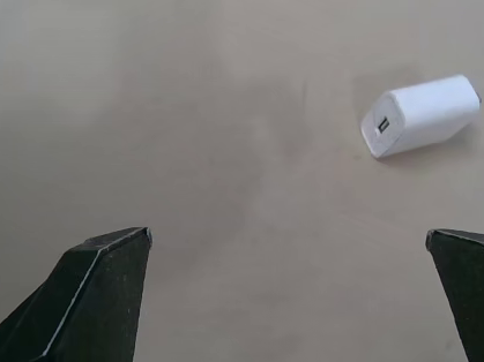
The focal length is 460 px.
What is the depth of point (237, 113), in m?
0.243
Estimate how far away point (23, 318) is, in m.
0.062
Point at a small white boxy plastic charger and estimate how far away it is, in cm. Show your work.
Location: (423, 114)
Opposite edges: (362, 130), (480, 100)
Size in pixels = sqrt((480 - 362)**2 + (130 - 100)**2) = 122 px
Physical size ~ 6.1 cm
Distance from the camera = focal length * physical size / size in pixels = 460 * 6.1 / 122 = 23.0 cm
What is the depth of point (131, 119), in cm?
22.6
